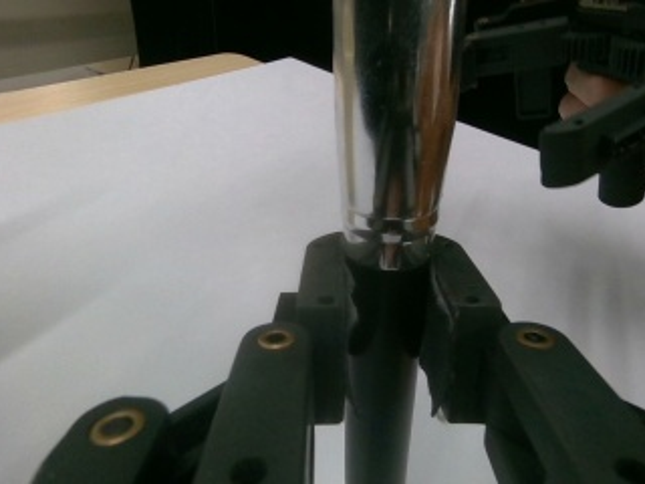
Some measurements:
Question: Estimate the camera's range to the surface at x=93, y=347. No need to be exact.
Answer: 0.20 m.

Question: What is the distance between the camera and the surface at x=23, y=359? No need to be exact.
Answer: 0.19 m.

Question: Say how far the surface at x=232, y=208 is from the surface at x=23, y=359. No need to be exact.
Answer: 0.15 m.

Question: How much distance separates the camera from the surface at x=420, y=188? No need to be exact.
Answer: 0.07 m.

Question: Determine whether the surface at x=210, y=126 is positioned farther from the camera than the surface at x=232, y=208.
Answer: Yes.

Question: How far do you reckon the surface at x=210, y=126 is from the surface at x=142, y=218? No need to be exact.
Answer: 0.15 m.

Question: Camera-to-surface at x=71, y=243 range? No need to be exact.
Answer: 0.25 m.

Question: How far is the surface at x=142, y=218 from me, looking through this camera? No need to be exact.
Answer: 0.28 m.

